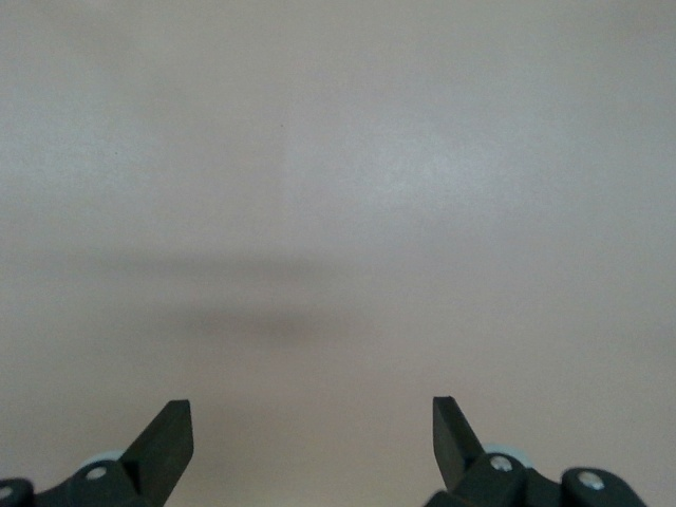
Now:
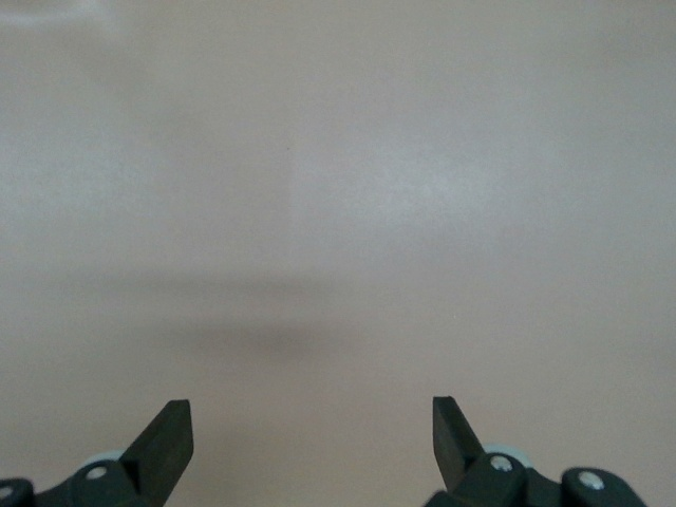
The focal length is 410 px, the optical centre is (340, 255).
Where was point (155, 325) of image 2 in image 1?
[145, 308]
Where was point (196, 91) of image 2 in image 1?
[185, 63]
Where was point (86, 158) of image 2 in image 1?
[70, 134]
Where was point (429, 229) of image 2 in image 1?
[428, 212]
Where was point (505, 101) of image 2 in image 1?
[511, 77]
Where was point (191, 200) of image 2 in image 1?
[181, 178]
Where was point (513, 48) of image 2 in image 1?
[521, 19]
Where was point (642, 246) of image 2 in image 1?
[649, 231]
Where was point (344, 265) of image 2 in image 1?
[340, 248]
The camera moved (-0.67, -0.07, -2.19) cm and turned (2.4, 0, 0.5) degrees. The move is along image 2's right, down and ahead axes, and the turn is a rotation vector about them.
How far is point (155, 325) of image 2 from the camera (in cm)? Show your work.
In image 1: (145, 308)
Lens distortion: small
Corrected for the turn = (145, 308) rotated by (-2.4, 0, -0.5) degrees = (144, 327)
Parallax in x = 144 - 155 = -11 px
Pixels from centre = 144 - 340 = -196 px
Depth = (focal length × move right - pixels from centre × move ahead) / parallax = (410 × (-0.67) - (-196) × (-2.19)) / (-11) = (-274.7 - 429.24) / (-11) = -703.94 / (-11) = 64.0 cm
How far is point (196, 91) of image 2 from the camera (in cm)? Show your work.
In image 1: (185, 63)
Lens distortion: small
Corrected for the turn = (185, 63) rotated by (-2.4, 0, -0.5) degrees = (186, 85)
Parallax in x = 186 - 196 = -10 px
Pixels from centre = 186 - 340 = -154 px
Depth = (focal length × move right - pixels from centre × move ahead) / parallax = (410 × (-0.67) - (-154) × (-2.19)) / (-10) = (-274.7 - 337.26) / (-10) = -611.96 / (-10) = 61.2 cm
